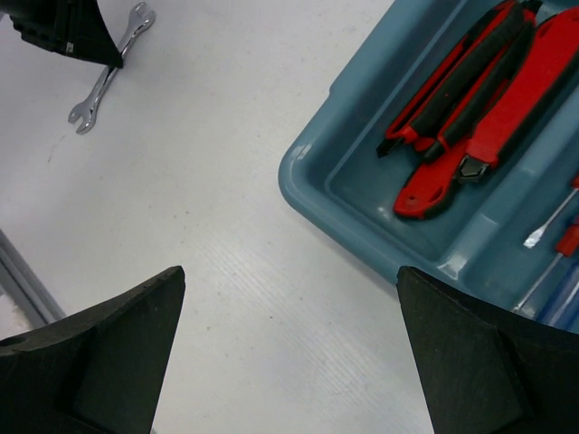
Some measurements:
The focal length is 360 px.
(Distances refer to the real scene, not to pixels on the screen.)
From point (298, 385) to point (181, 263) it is 170 mm.
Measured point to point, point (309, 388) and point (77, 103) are 455 mm apart.
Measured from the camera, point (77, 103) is 468 mm away.
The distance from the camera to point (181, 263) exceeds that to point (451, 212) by 88 mm.
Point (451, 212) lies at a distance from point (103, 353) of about 269 mm.
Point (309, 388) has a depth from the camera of 311 mm.
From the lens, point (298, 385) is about 314 mm away.
